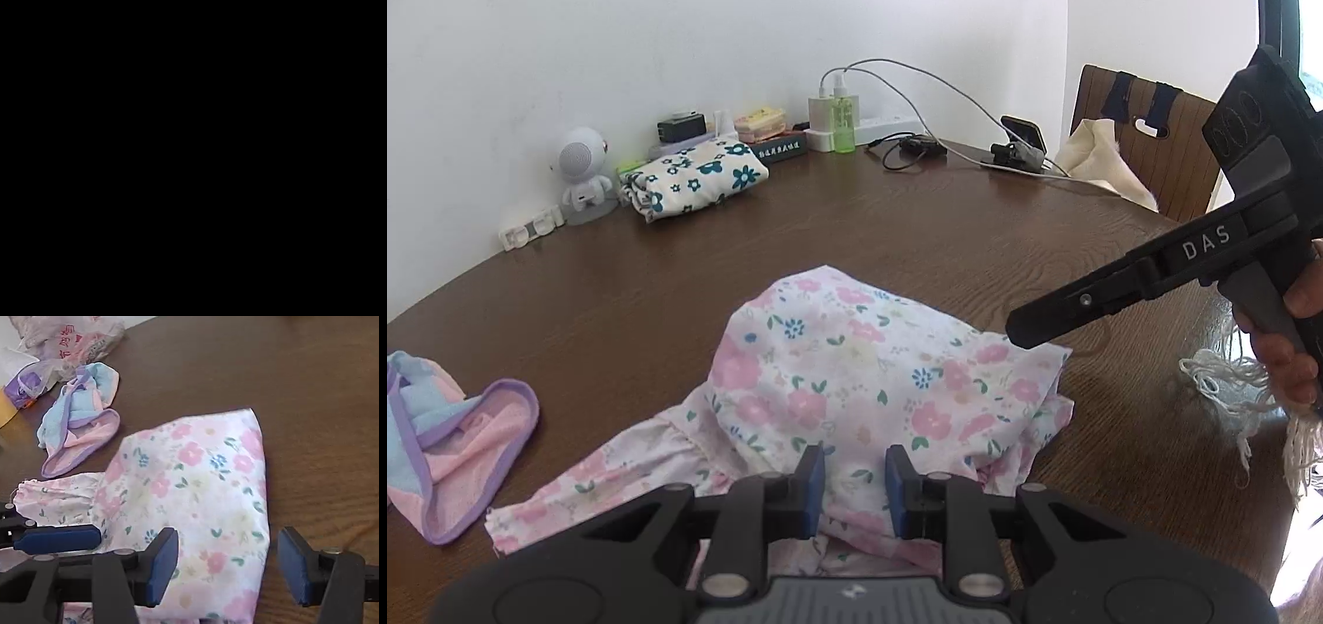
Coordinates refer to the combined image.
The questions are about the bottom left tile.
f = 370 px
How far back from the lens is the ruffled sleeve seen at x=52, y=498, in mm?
about 316 mm

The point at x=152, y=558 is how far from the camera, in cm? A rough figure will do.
about 10 cm

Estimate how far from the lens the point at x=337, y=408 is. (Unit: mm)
about 253 mm

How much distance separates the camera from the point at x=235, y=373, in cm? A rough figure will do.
about 38 cm

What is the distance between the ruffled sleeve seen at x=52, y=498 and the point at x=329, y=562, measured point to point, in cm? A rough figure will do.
about 28 cm

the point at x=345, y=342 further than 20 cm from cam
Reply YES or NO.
YES

